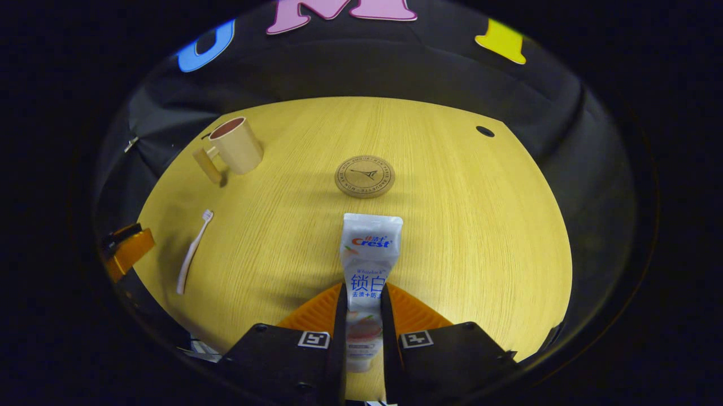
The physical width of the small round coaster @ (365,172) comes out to 3.7 inches.
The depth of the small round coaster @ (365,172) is 11.2 inches.
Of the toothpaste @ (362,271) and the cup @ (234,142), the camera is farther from the cup.
